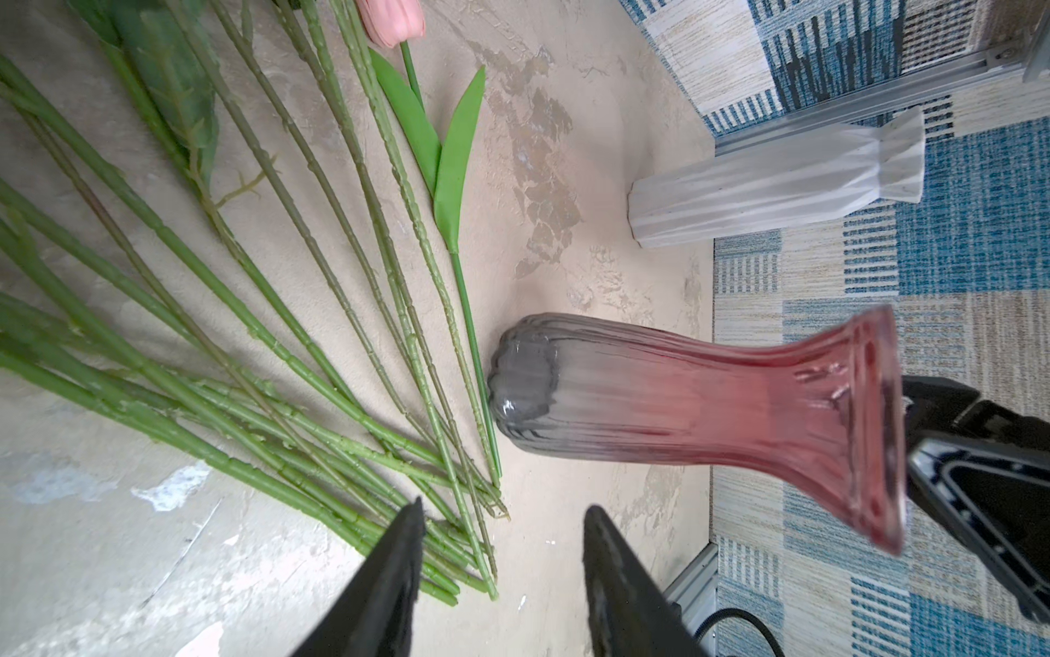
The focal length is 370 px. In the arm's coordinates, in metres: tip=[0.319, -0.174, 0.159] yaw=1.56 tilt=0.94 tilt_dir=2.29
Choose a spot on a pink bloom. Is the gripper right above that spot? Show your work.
Pink bloom: at (402, 28)
Going straight down, the gripper lands at: (327, 446)
Offset right in the picture ≈ 0.022 m
Offset up in the picture ≈ 0.210 m
Picture right, in the arm's axes = (cos(yaw), sin(yaw)) = (cos(1.56), sin(1.56)) = (0.011, 1.000)
Picture up, in the arm's axes = (-sin(yaw), cos(yaw)) = (-1.000, 0.011)
Move = offset right × picture right + offset up × picture up = 0.022 × (0.011, 1.000) + 0.210 × (-1.000, 0.011) = (-0.210, 0.024) m
New position = tip + move = (0.319, -0.174) + (-0.210, 0.024) = (0.109, -0.150) m
Length of the move = √((-0.210)² + 0.024²) = 0.211 m
Lined up (within 0.02 m)? 0.211 ≥ 0.02, so no
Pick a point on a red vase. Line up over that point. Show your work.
Red vase: at (815, 434)
Going straight down, the gripper lands at: (327, 446)
Offset right in the picture ≈ 0.125 m
Offset up in the picture ≈ 0.011 m
Picture right, in the arm's axes = (cos(yaw), sin(yaw)) = (cos(1.56), sin(1.56)) = (0.011, 1.000)
Picture up, in the arm's axes = (-sin(yaw), cos(yaw)) = (-1.000, 0.011)
Move = offset right × picture right + offset up × picture up = 0.125 × (0.011, 1.000) + 0.011 × (-1.000, 0.011) = (-0.010, 0.125) m
New position = tip + move = (0.319, -0.174) + (-0.010, 0.125) = (0.309, -0.049) m
Length of the move = √((-0.010)² + 0.125²) = 0.125 m
Already lined up (within 0.02 m)? 0.125 ≥ 0.02, so no
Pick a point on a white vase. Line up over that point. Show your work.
White vase: at (811, 176)
Going straight down, the gripper lands at: (327, 446)
Offset right in the picture ≈ 0.344 m
Offset up in the picture ≈ 0.191 m
Picture right, in the arm's axes = (cos(yaw), sin(yaw)) = (cos(1.56), sin(1.56)) = (0.011, 1.000)
Picture up, in the arm's axes = (-sin(yaw), cos(yaw)) = (-1.000, 0.011)
Move = offset right × picture right + offset up × picture up = 0.344 × (0.011, 1.000) + 0.191 × (-1.000, 0.011) = (-0.187, 0.346) m
New position = tip + move = (0.319, -0.174) + (-0.187, 0.346) = (0.132, 0.172) m
Length of the move = √((-0.187)² + 0.346²) = 0.393 m
Already lined up (within 0.02 m)? 0.393 ≥ 0.02, so no
